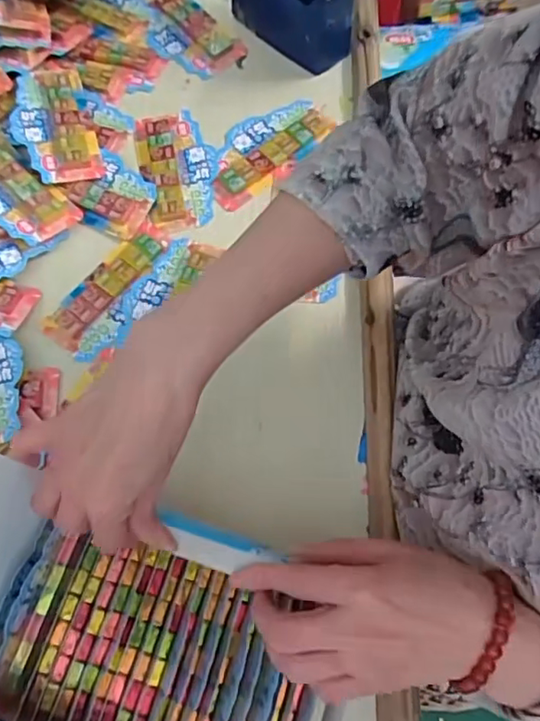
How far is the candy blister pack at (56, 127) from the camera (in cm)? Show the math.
Endpoints: (56, 68), (56, 185)
Real span ≈ 12.0 cm
Apparent span = 185 - 68 = 117 px
Focal length ≈ 560 px
Depth = focal length * real span / apparent span = 560 * 12.0 / 117 = 57.4 cm
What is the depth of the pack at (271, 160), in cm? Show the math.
Endpoints: (217, 204), (315, 106)
Real span ≈ 13.9 cm
Apparent span = sqrt((315 - 217)^2 + (204 - 106)^2) = 139 px
Depth = focal length * real span / apparent span = 560 * 13.9 / 139 = 56.0 cm
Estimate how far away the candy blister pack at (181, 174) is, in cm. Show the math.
Endpoints: (177, 114), (177, 232)
Real span ≈ 12.0 cm
Apparent span = 232 - 114 = 118 px
Depth = focal length * real span / apparent span = 560 * 12.0 / 118 = 56.9 cm
